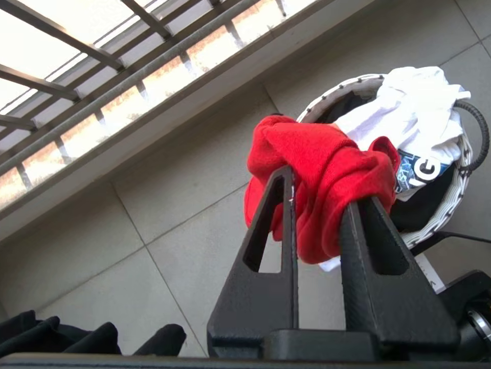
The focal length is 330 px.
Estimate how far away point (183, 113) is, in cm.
98.2
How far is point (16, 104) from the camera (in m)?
0.773
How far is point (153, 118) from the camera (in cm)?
89.4
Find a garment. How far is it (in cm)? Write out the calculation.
Location: (409, 116)
Edges: (382, 84), (449, 165)
Apparent size = sqrt((449 - 382)^2 + (165 - 84)^2) = 105 px
Physical size: about 21.1 cm
Depth = focal length * physical size / apparent size = 330 * 21.1 / 105 = 66.3 cm
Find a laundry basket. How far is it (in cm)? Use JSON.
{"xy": [363, 85], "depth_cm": 71.0}
